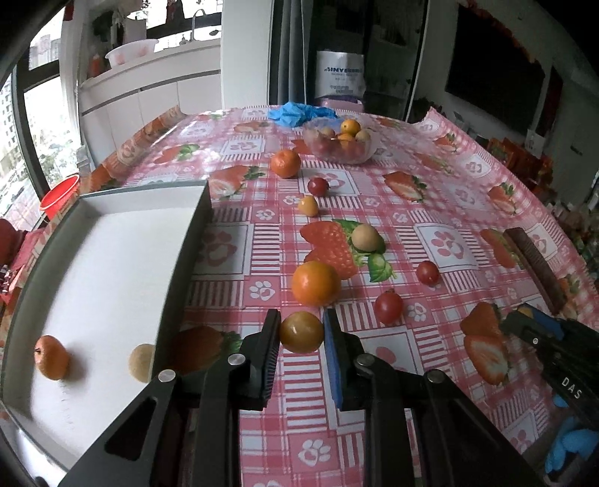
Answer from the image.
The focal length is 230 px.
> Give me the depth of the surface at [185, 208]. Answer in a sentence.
Relative to the camera, the surface at [185, 208] sits at a depth of 24.3 cm.
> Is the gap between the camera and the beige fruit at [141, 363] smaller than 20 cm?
yes
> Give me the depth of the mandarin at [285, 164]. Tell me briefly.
The mandarin at [285, 164] is at a depth of 28.1 cm.
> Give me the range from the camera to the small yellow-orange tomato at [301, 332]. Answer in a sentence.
Seen from the camera, the small yellow-orange tomato at [301, 332] lies at a depth of 10.8 cm.
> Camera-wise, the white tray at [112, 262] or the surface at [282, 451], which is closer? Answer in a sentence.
Measured from the camera, the closer of the white tray at [112, 262] and the surface at [282, 451] is the surface at [282, 451].
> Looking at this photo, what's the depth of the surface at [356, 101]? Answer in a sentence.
Judging by eye, the surface at [356, 101] is 118.0 cm from the camera.
